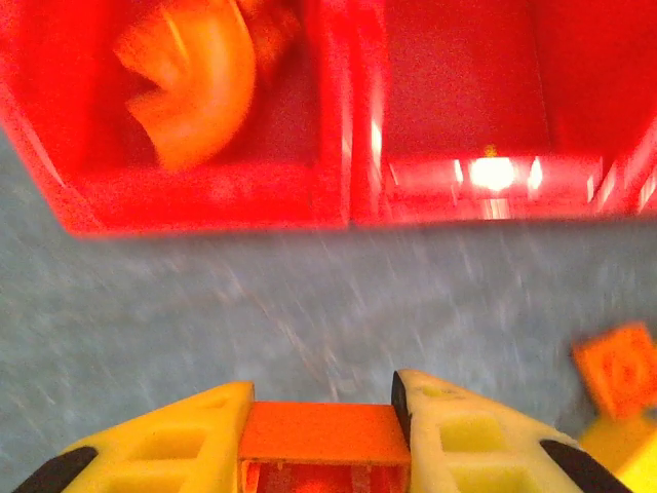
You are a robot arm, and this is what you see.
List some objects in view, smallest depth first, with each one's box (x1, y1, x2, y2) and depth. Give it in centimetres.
red plastic bin: [0, 0, 657, 236]; 13.3 cm
yellow plastic block: [580, 416, 657, 493]; 16.5 cm
orange curved pipe: [115, 0, 257, 170]; 17.6 cm

